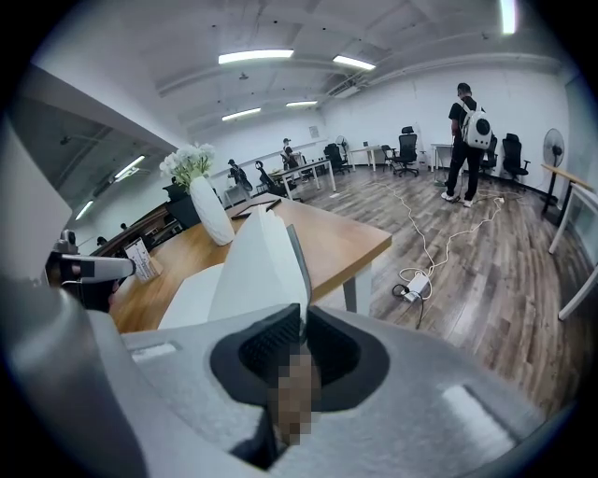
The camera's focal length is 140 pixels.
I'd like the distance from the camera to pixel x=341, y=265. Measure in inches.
Roughly 7.7 inches from the viewpoint.
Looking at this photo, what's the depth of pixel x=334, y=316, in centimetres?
Maybe 8.5 centimetres.
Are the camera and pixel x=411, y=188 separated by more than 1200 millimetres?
Yes.
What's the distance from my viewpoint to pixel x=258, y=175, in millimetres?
I'd say 5017 millimetres.
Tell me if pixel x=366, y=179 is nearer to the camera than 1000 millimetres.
No.
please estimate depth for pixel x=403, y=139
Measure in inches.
The depth is 107.5 inches.
